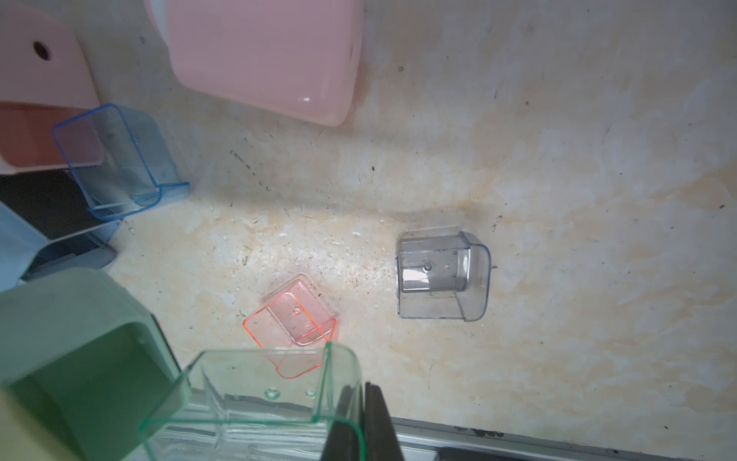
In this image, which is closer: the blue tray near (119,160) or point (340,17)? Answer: Point (340,17)
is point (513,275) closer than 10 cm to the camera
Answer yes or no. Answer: No
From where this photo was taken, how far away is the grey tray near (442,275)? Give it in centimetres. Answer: About 20.5 cm
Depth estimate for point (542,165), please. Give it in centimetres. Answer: About 17.3 cm
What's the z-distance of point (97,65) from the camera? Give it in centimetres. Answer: About 16.4 cm
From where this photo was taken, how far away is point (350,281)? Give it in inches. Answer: About 8.3 in
